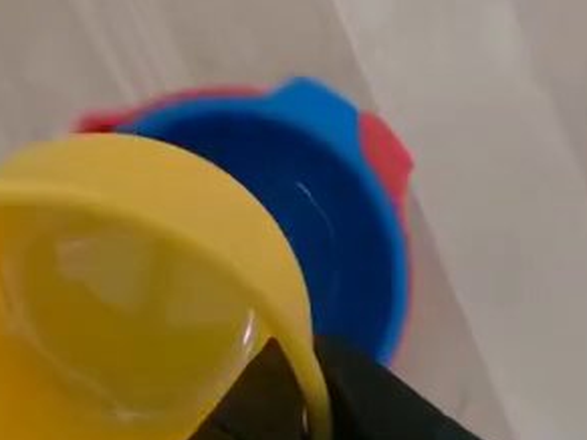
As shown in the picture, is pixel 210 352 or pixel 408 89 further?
pixel 408 89

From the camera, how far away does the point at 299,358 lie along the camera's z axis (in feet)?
0.300

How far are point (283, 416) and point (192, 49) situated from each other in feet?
0.473

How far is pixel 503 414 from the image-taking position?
203 mm

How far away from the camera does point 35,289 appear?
0.123 metres

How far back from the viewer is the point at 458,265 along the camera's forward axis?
201 mm

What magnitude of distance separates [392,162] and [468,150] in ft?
0.078

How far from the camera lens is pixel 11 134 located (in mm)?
194

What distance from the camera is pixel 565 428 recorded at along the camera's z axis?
8.03 inches

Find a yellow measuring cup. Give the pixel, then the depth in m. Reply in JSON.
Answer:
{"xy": [39, 358], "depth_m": 0.125}

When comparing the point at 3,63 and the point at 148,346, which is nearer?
the point at 148,346

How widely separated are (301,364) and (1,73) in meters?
0.152

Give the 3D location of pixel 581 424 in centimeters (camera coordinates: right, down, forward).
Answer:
(8.7, 6.2, 20.4)

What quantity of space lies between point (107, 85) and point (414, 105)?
91 millimetres

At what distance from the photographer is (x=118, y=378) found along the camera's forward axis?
5.09 inches

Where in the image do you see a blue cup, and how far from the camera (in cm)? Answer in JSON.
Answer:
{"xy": [335, 214], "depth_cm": 18.5}

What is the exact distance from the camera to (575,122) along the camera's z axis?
20.0cm

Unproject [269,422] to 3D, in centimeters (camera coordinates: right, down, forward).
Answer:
(-0.3, 2.3, 7.2)
